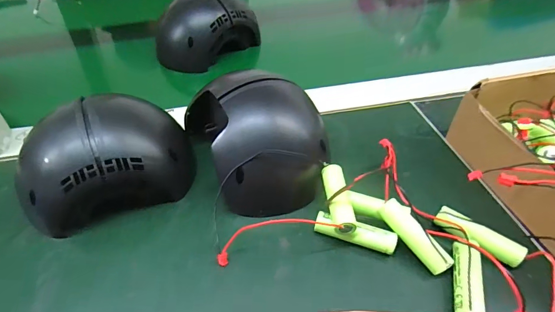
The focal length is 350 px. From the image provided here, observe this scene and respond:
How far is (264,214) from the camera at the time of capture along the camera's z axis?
0.250 metres

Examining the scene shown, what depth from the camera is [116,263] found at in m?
0.217

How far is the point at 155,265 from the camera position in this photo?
0.217m

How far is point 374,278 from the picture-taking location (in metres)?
0.223

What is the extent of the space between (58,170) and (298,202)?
0.543 ft

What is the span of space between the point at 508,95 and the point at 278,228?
20.5 centimetres

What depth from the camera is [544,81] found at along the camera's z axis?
301 millimetres

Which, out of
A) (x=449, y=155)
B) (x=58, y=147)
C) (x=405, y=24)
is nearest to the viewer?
(x=58, y=147)

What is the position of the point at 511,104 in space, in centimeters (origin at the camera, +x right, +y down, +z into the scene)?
(17.9, -3.9, 30.3)

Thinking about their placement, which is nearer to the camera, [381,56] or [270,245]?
[270,245]

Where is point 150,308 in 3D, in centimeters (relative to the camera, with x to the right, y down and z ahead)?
(-7.6, 9.1, 19.9)

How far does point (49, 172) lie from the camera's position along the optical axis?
0.218 meters

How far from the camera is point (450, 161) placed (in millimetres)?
303

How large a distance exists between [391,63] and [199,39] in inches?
28.16

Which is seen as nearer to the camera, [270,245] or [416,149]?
[270,245]

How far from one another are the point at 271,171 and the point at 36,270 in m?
0.170

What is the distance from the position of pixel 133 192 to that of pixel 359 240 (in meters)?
0.154

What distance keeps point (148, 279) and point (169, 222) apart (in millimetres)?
44

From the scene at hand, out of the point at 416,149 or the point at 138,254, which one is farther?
the point at 416,149

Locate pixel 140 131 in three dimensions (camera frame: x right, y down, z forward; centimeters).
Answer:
(-10.0, -1.7, 24.9)

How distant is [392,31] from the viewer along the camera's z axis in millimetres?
936

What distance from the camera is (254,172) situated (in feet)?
0.782

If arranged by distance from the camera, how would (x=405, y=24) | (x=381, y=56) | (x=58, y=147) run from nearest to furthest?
(x=58, y=147) < (x=405, y=24) < (x=381, y=56)
